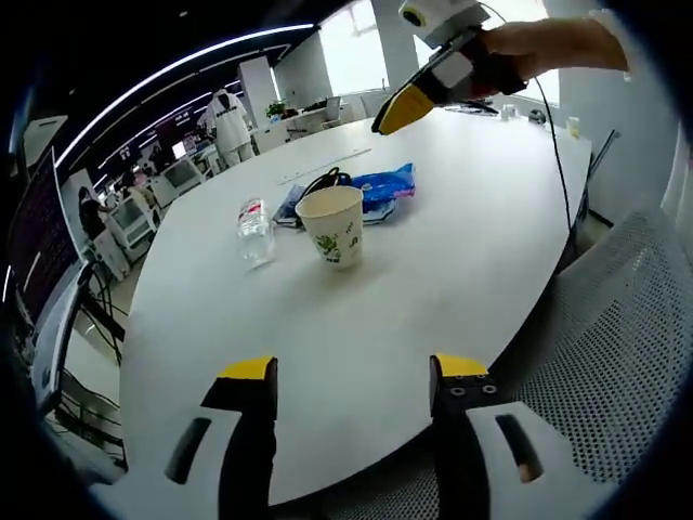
Input: The spot at pixel 525,166 is how far from the spot at pixel 221,126 in cm? Reply in plain English.
Output: Straight-line distance, the spot at pixel 221,126 to the spot at pixel 525,166: 280.7 cm.
Input: How far away from the viewer does the spot at pixel 403,274 sit in cm? Use a full sentence.
Output: The spot at pixel 403,274 sits 25.1 cm from the camera.
Input: What distance is there between the spot at pixel 325,288 and the spot at pixel 403,274 in cm? Use a full sentence.
Output: The distance of the spot at pixel 325,288 from the spot at pixel 403,274 is about 8.9 cm.
Input: How far away does the spot at pixel 415,166 sit from the point where this was shot in cm? Use a full sentence.
Output: From the viewpoint of this photo, the spot at pixel 415,166 is 48.1 cm away.
Input: For this image, determine the depth of the spot at pixel 221,126. In cm, please. Use a full sentence.
Output: From the lens, the spot at pixel 221,126 is about 198.3 cm away.
Input: what depth is the spot at pixel 416,238 at
In cm, please. Use a full sentence.
Output: The depth at the spot at pixel 416,238 is 29.1 cm.
Input: Could you estimate how far the spot at pixel 325,288 is from the camera in cm? Use a full sentence.
Output: The spot at pixel 325,288 lies at roughly 25.6 cm from the camera.
